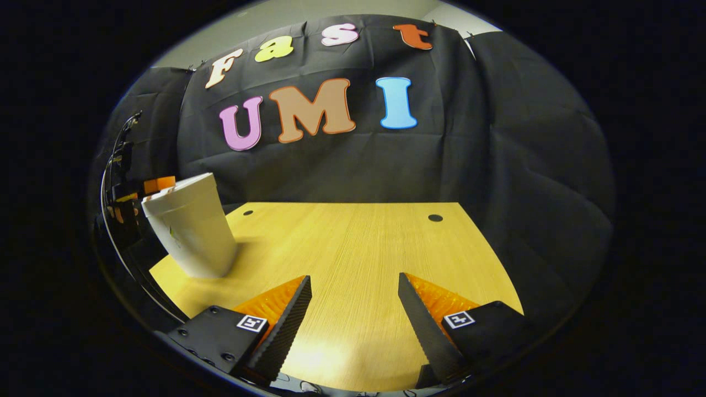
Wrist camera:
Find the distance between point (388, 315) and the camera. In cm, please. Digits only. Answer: 27.0
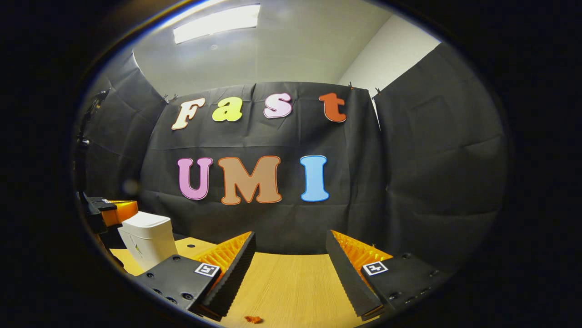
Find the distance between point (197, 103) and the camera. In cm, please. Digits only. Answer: 102.7
